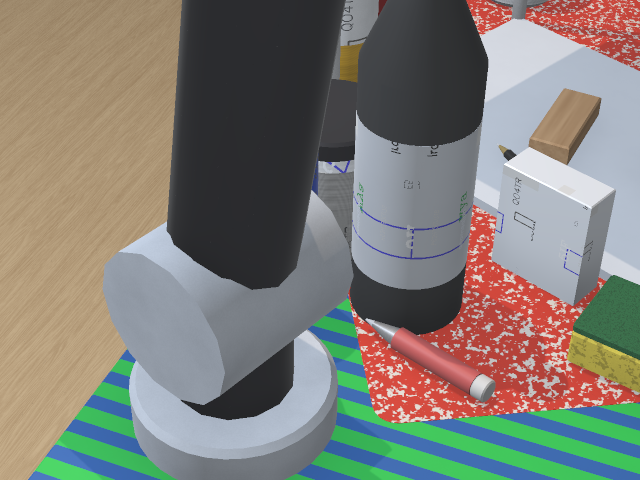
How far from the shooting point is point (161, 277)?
0.62 metres

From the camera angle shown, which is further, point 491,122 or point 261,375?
point 491,122

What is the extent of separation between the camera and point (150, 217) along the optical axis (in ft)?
7.71

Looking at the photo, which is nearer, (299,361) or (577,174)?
(299,361)

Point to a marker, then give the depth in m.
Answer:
(436, 361), 0.761 m

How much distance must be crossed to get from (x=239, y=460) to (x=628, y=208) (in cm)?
37.8

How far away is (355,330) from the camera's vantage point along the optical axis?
2.631ft

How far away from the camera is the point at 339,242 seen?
66.7 centimetres

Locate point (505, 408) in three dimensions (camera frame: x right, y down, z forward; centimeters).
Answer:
(11.4, 10.4, 74.9)

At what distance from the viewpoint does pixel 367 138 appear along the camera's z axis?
2.367 ft

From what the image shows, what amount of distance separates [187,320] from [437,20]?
8.46 inches

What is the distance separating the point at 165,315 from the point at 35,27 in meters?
2.43

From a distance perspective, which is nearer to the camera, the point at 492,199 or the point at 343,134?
the point at 343,134

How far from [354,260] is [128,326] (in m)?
0.18

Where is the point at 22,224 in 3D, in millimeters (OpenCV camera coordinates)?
(-569, -30, 2330)

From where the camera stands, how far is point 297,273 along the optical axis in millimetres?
647

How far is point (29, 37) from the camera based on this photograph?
2.88 metres

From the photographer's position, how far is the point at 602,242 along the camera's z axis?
80.8 cm
